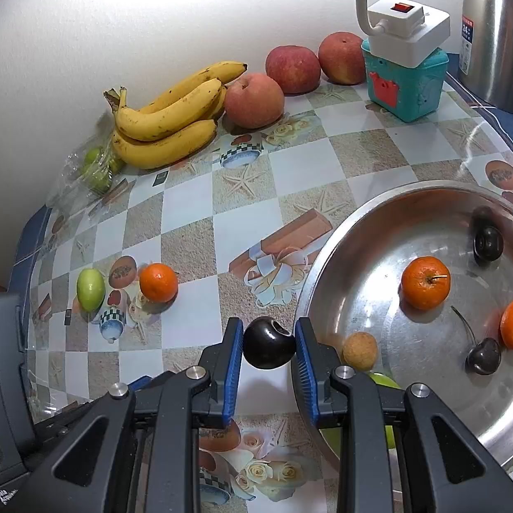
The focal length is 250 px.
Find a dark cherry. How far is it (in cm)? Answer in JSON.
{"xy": [268, 343], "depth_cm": 11.5}
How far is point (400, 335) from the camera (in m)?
0.161
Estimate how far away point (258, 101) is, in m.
0.240
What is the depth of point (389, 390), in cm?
7.2
